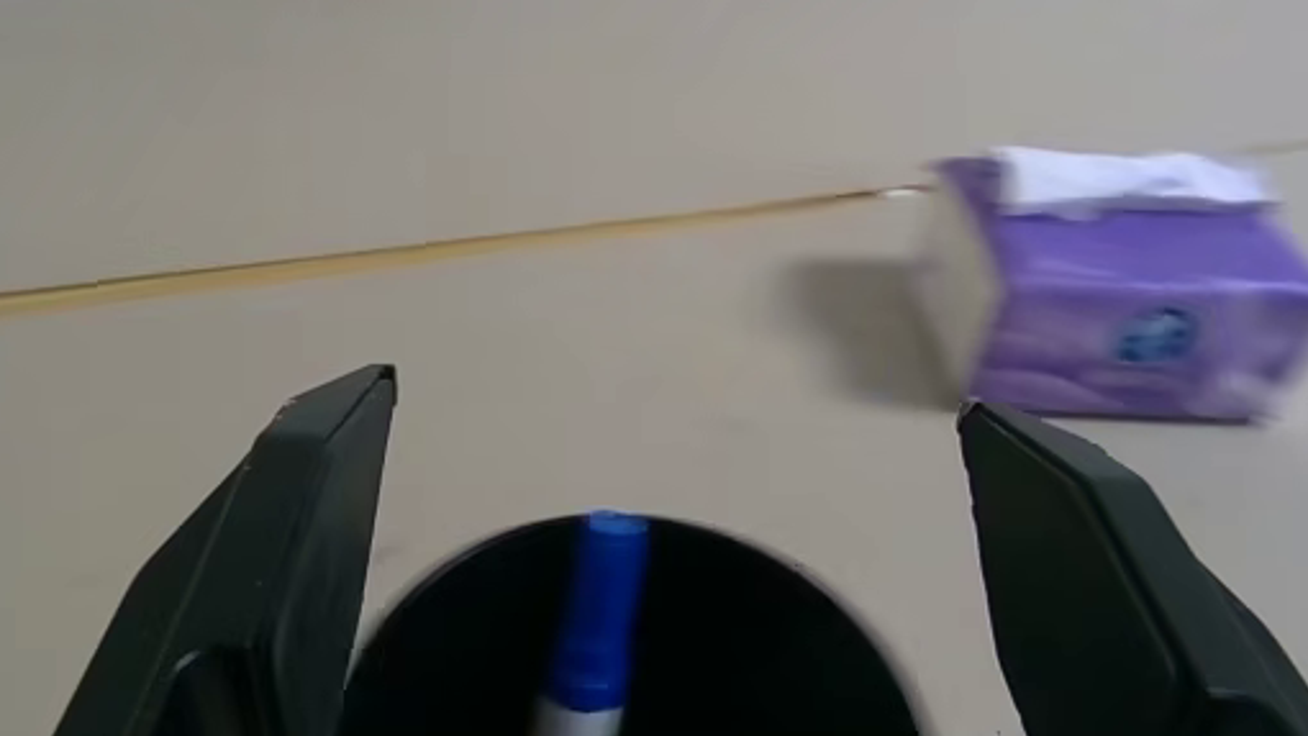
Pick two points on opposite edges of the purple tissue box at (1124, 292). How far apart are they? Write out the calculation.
Actual span ≈ 7.7 cm
Endpoints: (1102, 413), (1140, 212)
Span in the image = √((1140 − 1102)² + (413 − 212)²) = 205 px
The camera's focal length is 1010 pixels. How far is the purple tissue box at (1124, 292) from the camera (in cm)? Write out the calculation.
Depth = focal length × actual span ÷ span in the image = 1010 × 7.7 ÷ 205 = 37.9 cm
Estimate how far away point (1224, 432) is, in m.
0.380
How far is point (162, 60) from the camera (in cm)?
63.7
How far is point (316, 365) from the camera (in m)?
0.396
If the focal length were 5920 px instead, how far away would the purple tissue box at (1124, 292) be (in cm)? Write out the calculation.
Depth = focal length × actual span ÷ span in the image = 5920 × 7.7 ÷ 205 = 222.4 cm
